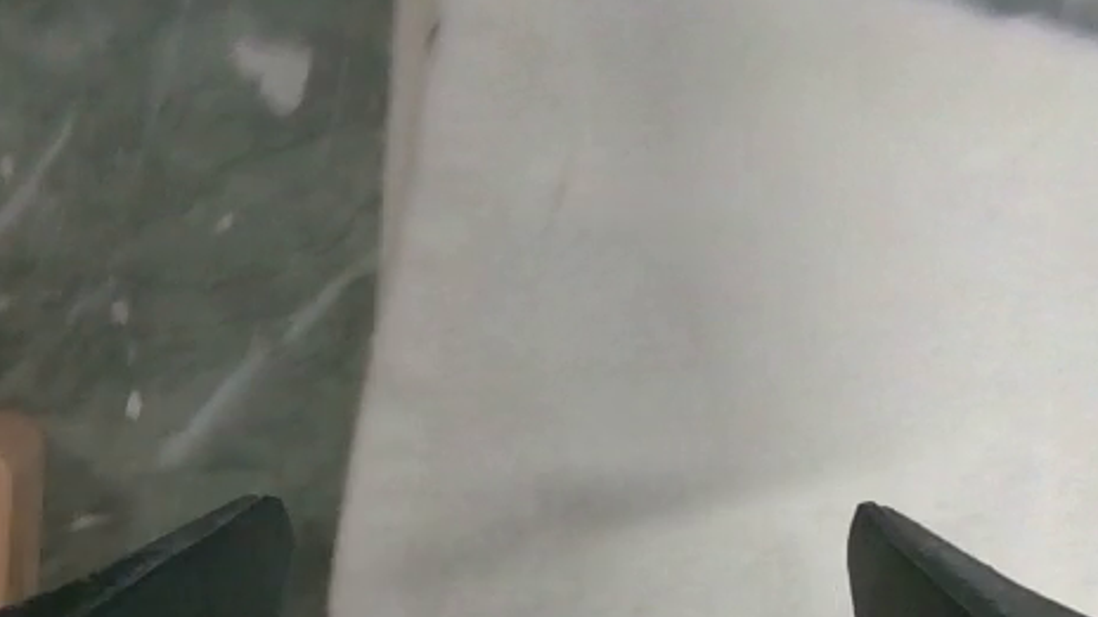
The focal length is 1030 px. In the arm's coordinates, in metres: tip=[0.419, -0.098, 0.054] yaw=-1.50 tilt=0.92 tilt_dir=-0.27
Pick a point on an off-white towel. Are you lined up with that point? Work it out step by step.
Off-white towel: pixel (843, 244)
Spot straight below the gripper: (470, 483)
Offset right in the image ≈ 0.085 m
Offset up in the image ≈ 0.049 m
Image right, in the arm's axes = (cos(yaw), sin(yaw)) = (cos(-1.50), sin(-1.50)) = (0.071, -0.997)
Image up, in the arm's axes = (-sin(yaw), cos(yaw)) = (0.997, 0.071)
Move = offset right * image right + offset up * image up = 0.085 * (0.071, -0.997) + 0.049 * (0.997, 0.071) = (0.055, -0.081) m
Target = tip + move = (0.419, -0.098) + (0.055, -0.081) = (0.474, -0.179) m
Distance to move = sqrt(0.055^2 + (-0.081)^2) = 0.098 m
Lined up (within 0.02 m)? 0.098 >= 0.02, so no
